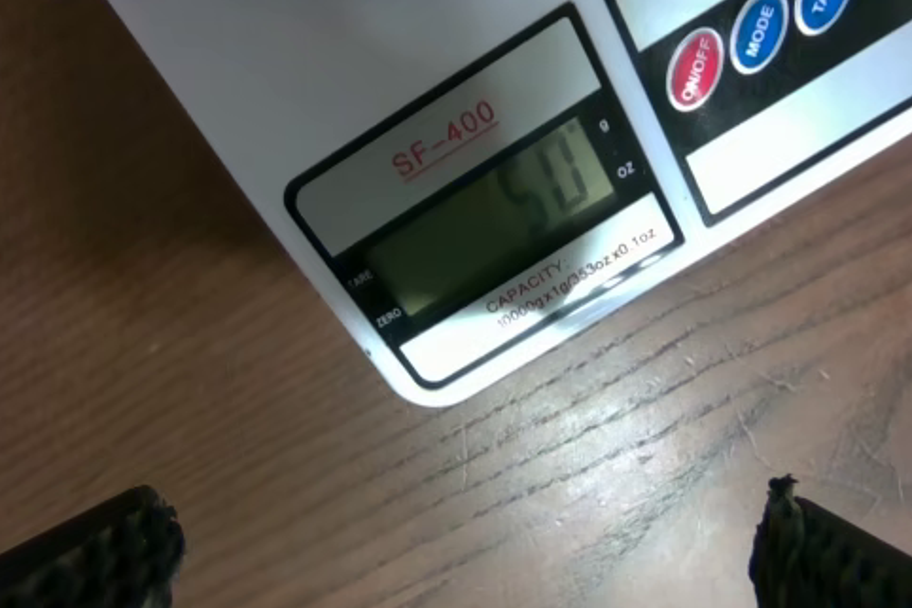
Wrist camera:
For the tool tip to get to the display located at 473,239, move it 1 mm right, 29 mm up and 54 mm forward.
For the tool tip to get to the white rounded-rectangular digital scale located at 502,137, move it 7 mm right, 50 mm up and 57 mm forward.
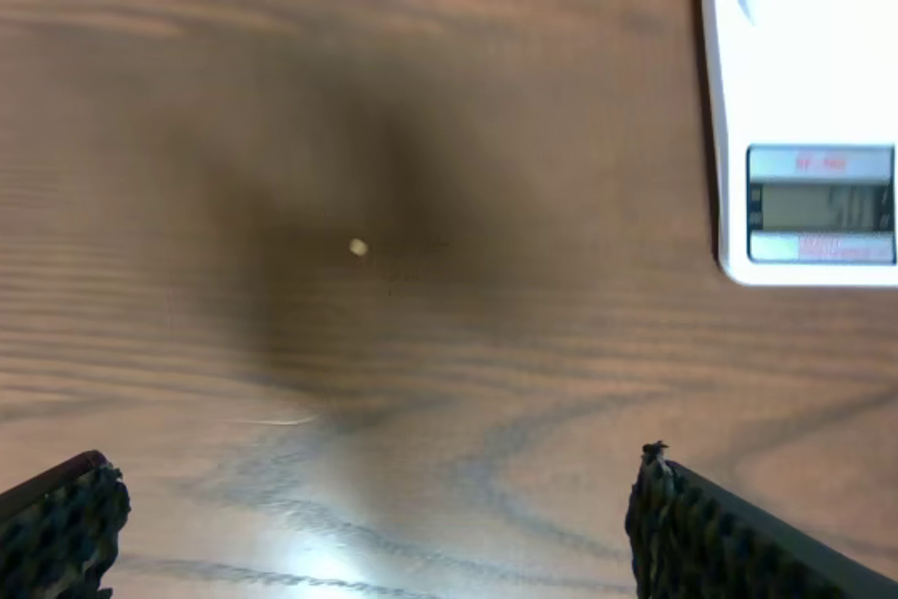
For the tool tip to get to the white rounded-rectangular digital scale located at 807,57, move it 196 mm right, 64 mm up and 199 mm forward.
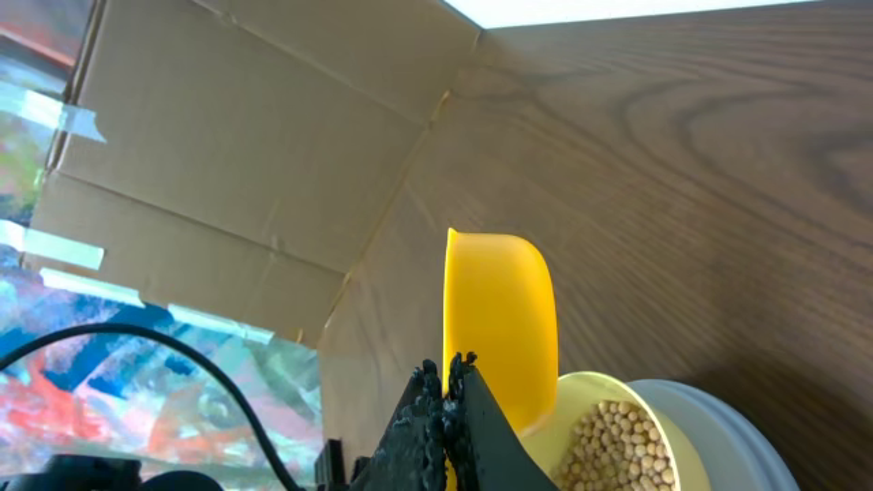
For the tool tip to get to the yellow scoop located at 498,295, move it 17 mm right, 12 mm up and 26 mm forward.
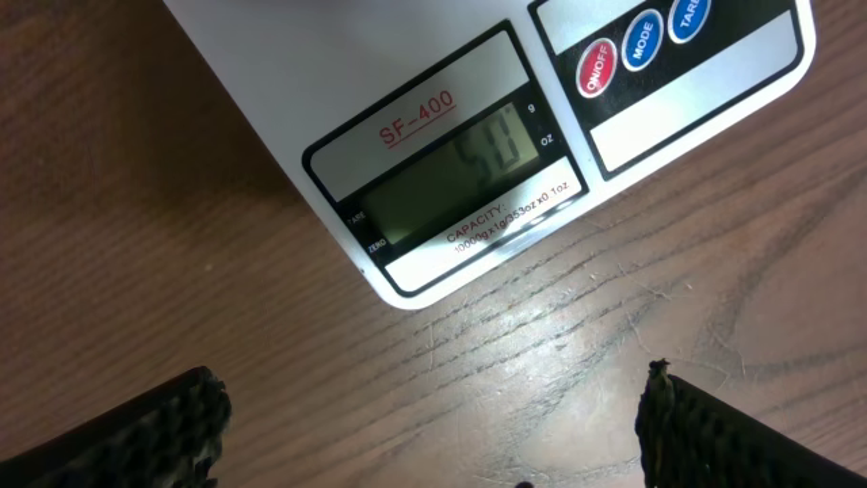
For the tool tip to get to the display located at 470,164, move it 11 mm right, 36 mm up and 56 mm forward.
